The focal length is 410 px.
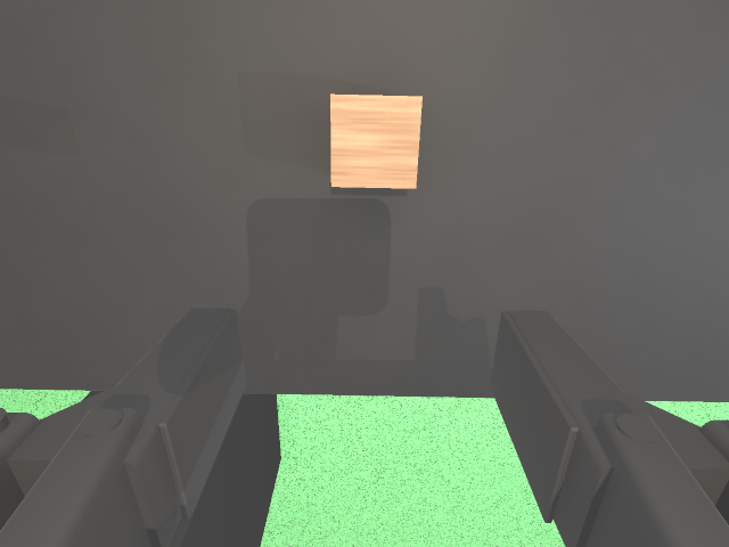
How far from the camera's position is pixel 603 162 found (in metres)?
0.207

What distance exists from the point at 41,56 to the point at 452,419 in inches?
59.16

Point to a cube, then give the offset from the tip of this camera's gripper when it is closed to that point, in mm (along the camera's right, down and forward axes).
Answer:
(375,140), offset (4, -71, 79)

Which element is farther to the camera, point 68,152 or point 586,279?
point 586,279

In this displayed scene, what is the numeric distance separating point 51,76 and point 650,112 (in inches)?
11.27

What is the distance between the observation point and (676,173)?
209 millimetres

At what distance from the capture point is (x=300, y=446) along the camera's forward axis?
4.989 feet

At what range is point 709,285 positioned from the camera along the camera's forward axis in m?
0.233

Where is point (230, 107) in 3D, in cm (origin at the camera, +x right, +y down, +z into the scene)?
(-6.5, -8.0, 19.8)

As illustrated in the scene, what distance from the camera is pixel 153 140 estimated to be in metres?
0.204

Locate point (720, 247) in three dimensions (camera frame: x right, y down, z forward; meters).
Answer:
(0.195, -0.014, 0.225)

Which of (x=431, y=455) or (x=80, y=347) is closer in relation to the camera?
(x=80, y=347)

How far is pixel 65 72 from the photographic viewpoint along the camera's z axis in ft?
0.630

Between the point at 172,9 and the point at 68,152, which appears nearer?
the point at 172,9

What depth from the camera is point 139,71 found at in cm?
19.2

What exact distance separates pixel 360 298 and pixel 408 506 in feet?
5.540

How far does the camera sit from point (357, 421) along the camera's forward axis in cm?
147.5

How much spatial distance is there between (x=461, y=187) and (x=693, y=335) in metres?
0.172
